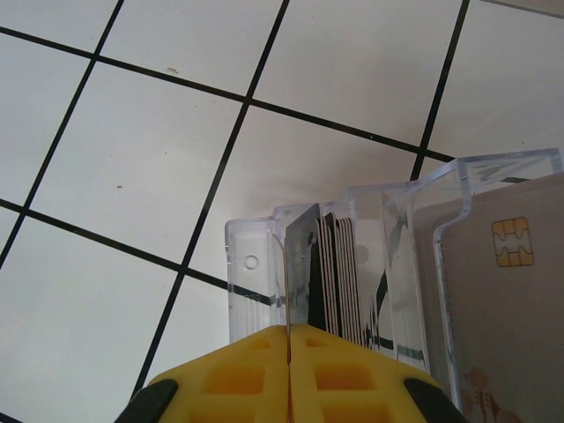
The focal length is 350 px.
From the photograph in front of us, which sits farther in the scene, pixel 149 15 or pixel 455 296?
pixel 149 15

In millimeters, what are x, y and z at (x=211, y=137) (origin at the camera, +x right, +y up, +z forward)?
(-39, 43, 193)

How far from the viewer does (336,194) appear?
0.599 feet

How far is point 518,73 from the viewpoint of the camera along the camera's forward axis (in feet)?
0.61

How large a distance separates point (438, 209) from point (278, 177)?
0.336ft

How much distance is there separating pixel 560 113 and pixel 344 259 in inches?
6.46

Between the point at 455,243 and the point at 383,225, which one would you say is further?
the point at 383,225

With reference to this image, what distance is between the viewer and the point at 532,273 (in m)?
0.07

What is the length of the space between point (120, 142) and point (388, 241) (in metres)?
0.16

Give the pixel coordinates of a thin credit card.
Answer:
(301, 264)

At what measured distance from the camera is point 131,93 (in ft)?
0.66

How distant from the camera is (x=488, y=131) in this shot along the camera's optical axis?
0.18m

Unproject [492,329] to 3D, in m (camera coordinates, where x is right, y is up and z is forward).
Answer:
(0.050, -0.027, 0.081)

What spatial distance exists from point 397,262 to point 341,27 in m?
0.14

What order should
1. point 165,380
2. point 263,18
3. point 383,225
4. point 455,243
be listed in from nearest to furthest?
1. point 165,380
2. point 455,243
3. point 383,225
4. point 263,18

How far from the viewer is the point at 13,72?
211 mm

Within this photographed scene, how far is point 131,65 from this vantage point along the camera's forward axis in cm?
20.5

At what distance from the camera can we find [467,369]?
8.7cm
